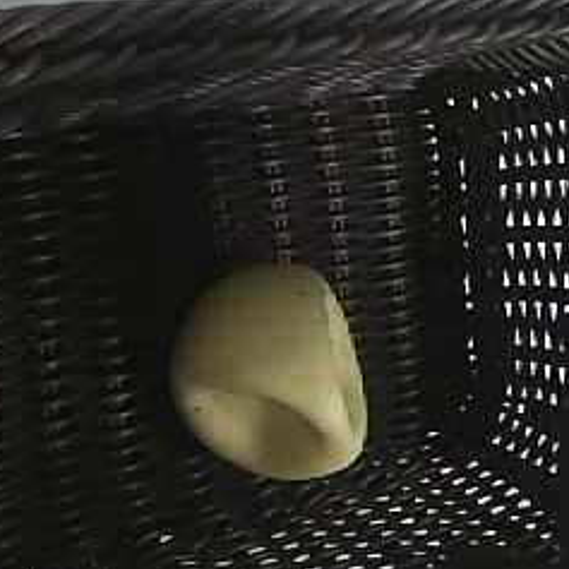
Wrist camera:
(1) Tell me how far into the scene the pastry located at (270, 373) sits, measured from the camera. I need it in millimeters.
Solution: Estimated at 337 mm.
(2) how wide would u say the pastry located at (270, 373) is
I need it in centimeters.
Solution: I'd estimate 5 cm.
